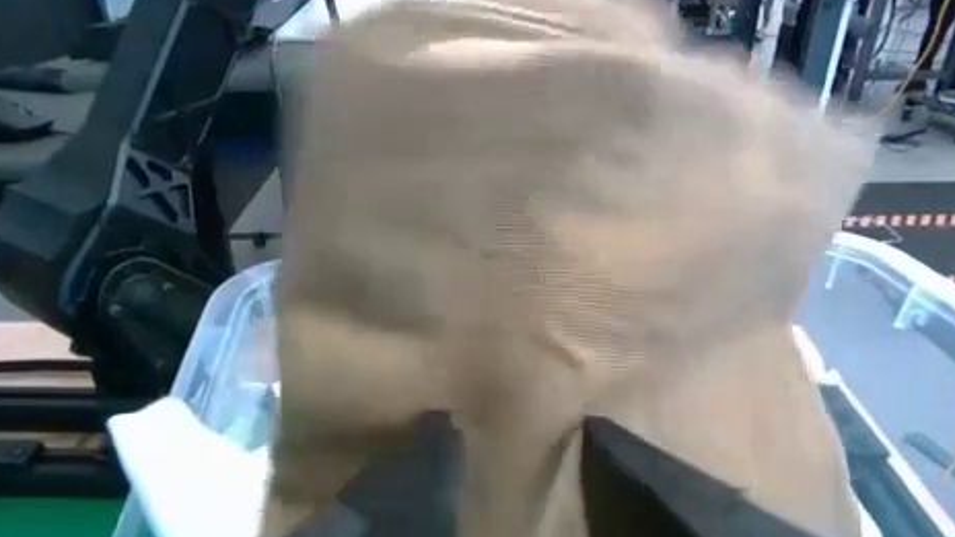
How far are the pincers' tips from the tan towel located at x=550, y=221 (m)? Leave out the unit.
0.04
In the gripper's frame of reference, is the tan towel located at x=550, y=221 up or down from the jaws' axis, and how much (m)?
0.04 up
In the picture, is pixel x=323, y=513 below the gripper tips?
yes
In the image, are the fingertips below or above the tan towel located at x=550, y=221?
below
